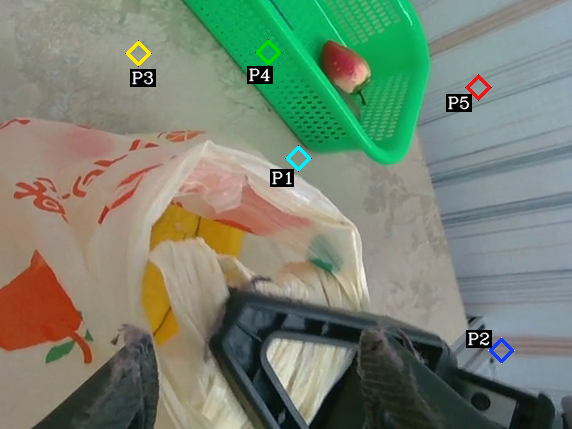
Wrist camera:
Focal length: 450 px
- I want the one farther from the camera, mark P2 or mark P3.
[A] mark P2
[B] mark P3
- A
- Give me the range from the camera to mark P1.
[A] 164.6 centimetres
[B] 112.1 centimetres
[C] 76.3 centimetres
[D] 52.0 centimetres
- D
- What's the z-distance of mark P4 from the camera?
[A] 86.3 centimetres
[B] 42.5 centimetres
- B
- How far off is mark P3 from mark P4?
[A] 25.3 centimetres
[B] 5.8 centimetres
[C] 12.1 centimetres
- C
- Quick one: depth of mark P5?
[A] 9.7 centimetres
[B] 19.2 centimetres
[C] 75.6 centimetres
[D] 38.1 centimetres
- C
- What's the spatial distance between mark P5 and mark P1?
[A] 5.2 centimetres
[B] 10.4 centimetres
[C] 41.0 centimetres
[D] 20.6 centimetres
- C
